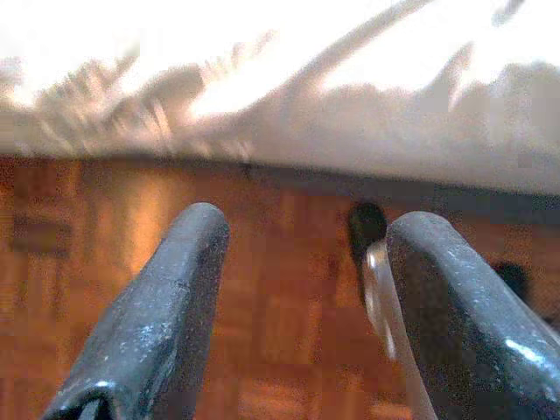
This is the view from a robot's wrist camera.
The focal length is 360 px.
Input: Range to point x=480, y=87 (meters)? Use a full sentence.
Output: Point x=480, y=87 sits 0.262 m from the camera.
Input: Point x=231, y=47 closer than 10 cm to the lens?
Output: no
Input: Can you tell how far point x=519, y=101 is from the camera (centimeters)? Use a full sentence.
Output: In camera coordinates, point x=519, y=101 has a depth of 26.3 cm.
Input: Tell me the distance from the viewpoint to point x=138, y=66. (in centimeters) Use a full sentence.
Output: The estimated depth of point x=138, y=66 from the camera is 27.5 cm.
